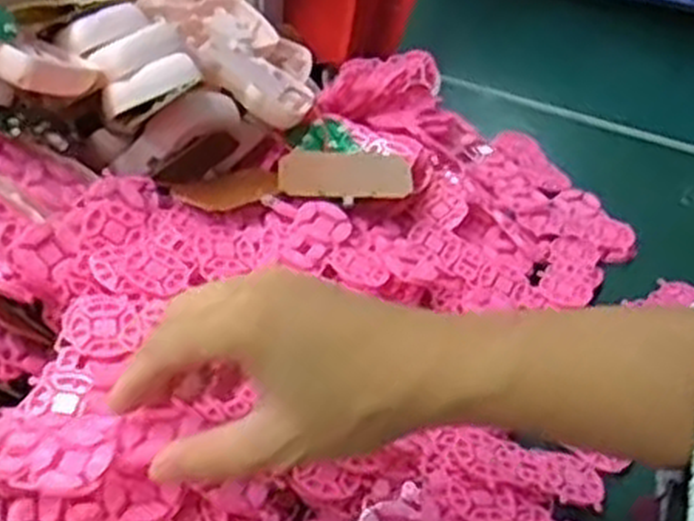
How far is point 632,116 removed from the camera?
884 mm

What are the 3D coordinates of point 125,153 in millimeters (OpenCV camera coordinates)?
(-124, -60, 549)

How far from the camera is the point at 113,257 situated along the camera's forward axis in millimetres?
467

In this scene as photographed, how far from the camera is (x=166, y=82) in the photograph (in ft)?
1.678

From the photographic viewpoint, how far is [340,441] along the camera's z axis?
0.337m

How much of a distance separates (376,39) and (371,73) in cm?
9.5

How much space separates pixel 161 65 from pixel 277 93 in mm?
92

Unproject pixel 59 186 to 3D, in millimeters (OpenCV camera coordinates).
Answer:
(-144, -37, 493)

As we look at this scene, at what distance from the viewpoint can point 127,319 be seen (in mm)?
444

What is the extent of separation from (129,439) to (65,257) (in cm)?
12.1

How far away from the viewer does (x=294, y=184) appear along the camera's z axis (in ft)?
1.763

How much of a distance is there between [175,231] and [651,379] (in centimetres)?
26.3

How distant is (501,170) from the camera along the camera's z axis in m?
0.649

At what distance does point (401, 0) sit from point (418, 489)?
42.5cm

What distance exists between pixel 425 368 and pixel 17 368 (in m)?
0.201

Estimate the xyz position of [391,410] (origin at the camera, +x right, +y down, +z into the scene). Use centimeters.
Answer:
(1.6, 5.3, 33.3)

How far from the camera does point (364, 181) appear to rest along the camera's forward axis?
539 mm

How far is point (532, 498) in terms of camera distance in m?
0.432
